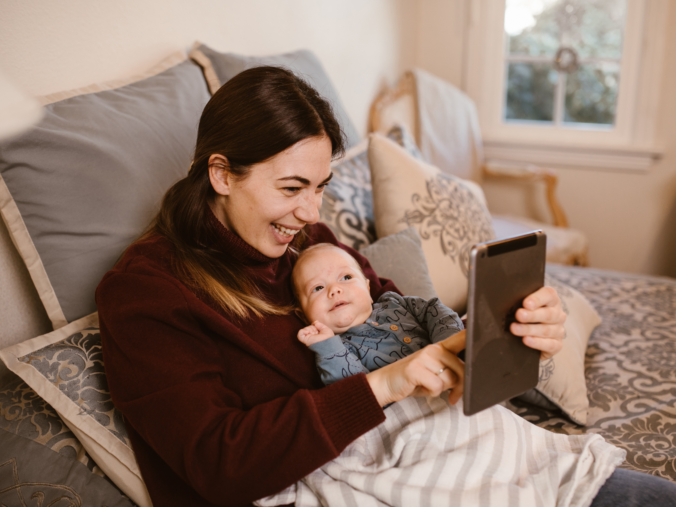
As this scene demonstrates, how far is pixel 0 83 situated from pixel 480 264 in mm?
889

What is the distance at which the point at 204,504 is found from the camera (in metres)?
0.82

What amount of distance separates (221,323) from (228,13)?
1.17 m

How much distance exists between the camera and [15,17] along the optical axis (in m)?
1.01

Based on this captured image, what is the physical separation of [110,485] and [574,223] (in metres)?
2.73

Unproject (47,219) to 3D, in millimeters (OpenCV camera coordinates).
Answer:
(-510, -61, 933)

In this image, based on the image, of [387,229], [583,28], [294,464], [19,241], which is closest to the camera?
[294,464]

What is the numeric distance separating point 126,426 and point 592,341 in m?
1.27

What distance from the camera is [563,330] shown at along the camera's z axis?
84 centimetres

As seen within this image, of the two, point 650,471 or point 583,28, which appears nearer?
point 650,471

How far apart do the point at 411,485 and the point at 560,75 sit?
106 inches

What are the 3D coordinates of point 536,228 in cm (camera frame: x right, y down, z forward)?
(92, -12, 244)

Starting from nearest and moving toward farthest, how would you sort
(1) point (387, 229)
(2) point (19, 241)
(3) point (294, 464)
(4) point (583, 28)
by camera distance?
(3) point (294, 464), (2) point (19, 241), (1) point (387, 229), (4) point (583, 28)

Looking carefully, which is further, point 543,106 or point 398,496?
point 543,106

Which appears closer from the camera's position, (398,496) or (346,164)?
(398,496)

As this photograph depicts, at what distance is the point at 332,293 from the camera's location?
1.02 metres

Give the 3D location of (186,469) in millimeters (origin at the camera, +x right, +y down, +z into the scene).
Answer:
(-208, 296, 727)

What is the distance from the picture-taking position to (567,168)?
2.89 m

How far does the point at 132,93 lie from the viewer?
1161 millimetres

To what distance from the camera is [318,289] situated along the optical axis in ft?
3.44

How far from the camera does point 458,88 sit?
9.92 feet

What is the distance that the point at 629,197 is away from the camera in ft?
9.11

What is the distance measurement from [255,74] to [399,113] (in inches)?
65.6
